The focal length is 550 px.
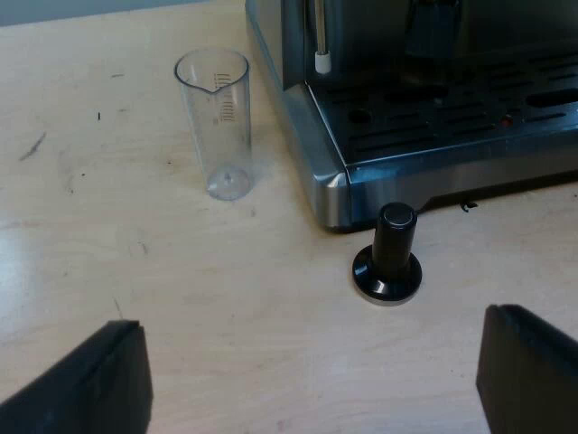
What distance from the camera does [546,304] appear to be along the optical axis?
0.39m

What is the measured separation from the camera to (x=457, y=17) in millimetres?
272

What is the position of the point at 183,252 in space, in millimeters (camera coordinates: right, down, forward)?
(-86, 17, 417)

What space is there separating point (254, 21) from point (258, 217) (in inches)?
9.08

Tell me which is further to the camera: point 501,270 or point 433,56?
point 501,270

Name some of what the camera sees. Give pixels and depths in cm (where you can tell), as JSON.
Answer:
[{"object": "black knob", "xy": [388, 258], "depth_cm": 36.5}, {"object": "clear measuring glass", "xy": [217, 122]}]

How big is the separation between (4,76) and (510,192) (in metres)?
0.51

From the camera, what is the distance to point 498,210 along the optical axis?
44.5 cm

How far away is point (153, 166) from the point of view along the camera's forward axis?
479mm

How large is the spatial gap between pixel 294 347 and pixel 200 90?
18.2 cm

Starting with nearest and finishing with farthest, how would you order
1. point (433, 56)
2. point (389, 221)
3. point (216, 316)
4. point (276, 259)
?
point (433, 56) → point (389, 221) → point (216, 316) → point (276, 259)

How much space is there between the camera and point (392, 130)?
0.42 meters

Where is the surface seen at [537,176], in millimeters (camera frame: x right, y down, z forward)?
(192, -43, 438)

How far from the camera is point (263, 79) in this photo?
555mm

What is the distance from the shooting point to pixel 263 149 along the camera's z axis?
49.5 cm

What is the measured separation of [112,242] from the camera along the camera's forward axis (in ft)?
1.39

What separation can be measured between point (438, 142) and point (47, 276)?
306 mm

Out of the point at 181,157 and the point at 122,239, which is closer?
the point at 122,239
